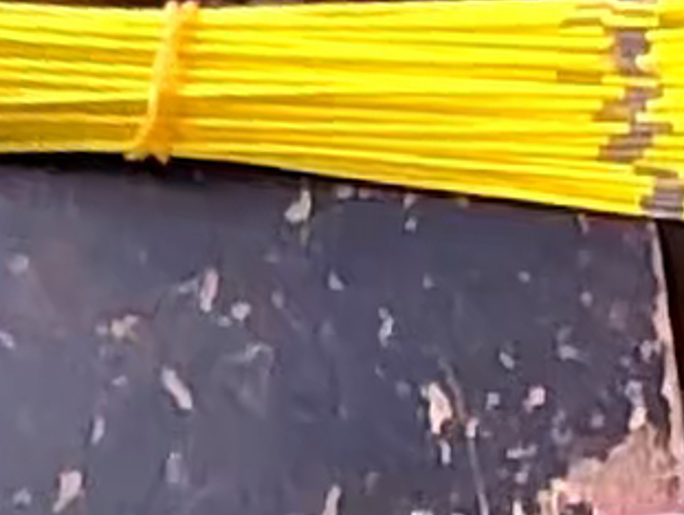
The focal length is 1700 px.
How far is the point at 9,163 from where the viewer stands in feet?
1.499

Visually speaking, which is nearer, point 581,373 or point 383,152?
point 581,373

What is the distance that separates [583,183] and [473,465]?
8.4cm

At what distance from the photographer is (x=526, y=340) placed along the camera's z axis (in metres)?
0.406

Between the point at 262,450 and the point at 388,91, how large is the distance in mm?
101

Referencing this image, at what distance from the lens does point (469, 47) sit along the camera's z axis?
1.465 ft

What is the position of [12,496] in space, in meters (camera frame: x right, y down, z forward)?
(-0.075, 0.054, 0.398)

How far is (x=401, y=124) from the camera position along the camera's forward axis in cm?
43.7

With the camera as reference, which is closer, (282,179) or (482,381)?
(482,381)

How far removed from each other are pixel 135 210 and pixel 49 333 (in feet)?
0.134

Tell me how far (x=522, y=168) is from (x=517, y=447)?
79 mm

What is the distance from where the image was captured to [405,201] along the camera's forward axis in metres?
0.438

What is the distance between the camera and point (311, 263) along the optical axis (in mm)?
428

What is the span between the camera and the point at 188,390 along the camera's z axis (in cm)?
40.8

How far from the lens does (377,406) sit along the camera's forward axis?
1.309 feet

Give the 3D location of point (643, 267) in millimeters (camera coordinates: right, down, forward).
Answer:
(74, 3, 412)

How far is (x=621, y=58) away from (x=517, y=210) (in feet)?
0.167

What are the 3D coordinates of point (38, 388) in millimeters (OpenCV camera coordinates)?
(-72, 31, 414)

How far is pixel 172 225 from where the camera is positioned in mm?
440

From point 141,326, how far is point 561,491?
0.112 m
